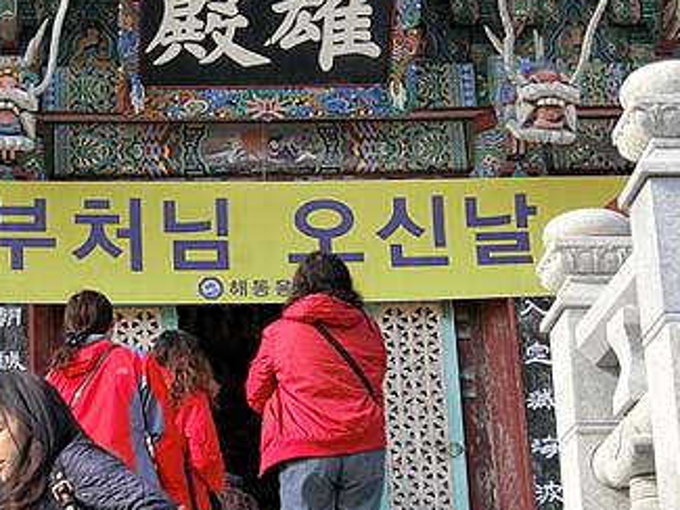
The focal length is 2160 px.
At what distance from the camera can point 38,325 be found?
440 inches

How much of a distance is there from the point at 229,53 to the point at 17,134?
1269mm

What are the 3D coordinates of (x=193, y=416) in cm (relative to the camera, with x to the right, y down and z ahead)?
(-57, 64, 846)

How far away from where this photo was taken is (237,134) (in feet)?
38.4

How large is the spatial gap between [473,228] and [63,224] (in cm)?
218

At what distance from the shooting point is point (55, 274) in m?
11.2

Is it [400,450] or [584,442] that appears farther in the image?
[400,450]

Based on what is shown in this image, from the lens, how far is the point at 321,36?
11.5 metres

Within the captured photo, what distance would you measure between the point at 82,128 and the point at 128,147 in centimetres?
27

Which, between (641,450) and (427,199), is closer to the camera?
(641,450)

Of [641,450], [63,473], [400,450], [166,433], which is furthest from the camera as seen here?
[400,450]

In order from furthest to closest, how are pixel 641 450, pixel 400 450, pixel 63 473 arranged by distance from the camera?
pixel 400 450
pixel 641 450
pixel 63 473

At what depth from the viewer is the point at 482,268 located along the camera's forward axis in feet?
37.7

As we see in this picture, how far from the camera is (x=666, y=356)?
583 centimetres

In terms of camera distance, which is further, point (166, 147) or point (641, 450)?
point (166, 147)

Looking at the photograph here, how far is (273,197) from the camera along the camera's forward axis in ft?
37.6

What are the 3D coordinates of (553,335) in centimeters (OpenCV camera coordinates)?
(72, 27, 730)

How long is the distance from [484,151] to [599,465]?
195 inches

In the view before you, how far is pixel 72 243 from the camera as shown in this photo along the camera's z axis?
36.9 feet

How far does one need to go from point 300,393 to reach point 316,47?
156 inches

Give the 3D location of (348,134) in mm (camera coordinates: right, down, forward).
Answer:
(46, -655, 11741)

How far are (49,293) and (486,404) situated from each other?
2373 mm

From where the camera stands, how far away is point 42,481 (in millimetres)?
5039
